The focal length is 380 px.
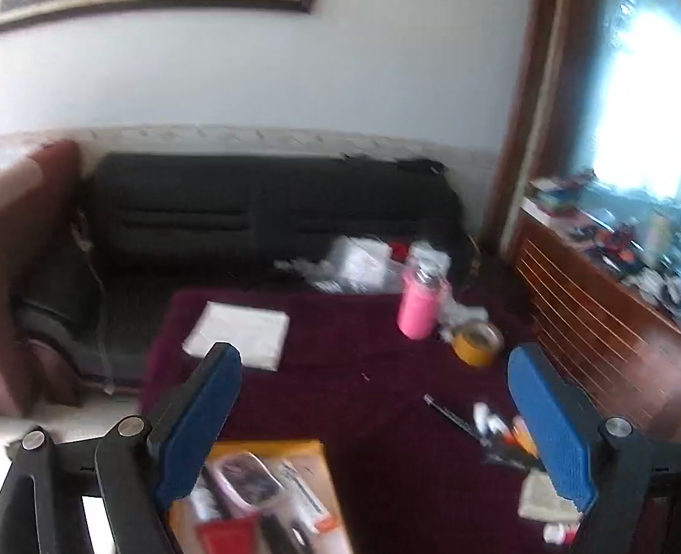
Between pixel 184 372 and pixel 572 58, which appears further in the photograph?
pixel 572 58

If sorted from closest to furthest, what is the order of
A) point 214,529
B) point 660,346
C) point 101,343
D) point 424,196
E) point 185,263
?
1. point 214,529
2. point 660,346
3. point 101,343
4. point 185,263
5. point 424,196

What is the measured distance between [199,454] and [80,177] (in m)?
1.920

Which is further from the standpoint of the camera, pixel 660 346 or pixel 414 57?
pixel 414 57

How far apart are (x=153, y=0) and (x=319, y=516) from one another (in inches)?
73.86

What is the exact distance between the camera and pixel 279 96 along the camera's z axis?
1601mm

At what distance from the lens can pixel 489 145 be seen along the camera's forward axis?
1.928 meters

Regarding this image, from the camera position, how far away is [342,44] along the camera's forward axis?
152.0 centimetres

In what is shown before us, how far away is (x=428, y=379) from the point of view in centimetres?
73.7

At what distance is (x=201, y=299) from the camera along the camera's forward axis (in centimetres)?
85.7

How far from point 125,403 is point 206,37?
1.608 m

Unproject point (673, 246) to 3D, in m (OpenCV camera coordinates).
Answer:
(1.254, -0.089, 1.024)

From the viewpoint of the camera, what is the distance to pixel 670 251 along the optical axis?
39.22 inches

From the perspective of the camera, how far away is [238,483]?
18.02 inches

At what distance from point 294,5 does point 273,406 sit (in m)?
1.583

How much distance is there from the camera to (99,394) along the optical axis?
1334 millimetres

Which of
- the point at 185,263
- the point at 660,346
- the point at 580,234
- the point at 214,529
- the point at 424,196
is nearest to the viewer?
the point at 214,529

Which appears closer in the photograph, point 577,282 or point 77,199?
point 577,282

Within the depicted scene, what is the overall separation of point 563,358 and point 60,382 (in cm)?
199.5

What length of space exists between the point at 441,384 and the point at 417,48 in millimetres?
1586

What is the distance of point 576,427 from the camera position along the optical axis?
0.071 meters

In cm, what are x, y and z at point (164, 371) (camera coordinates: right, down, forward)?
(-33.1, 18.1, 64.5)

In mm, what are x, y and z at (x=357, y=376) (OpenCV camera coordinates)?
(32, 194, 727)
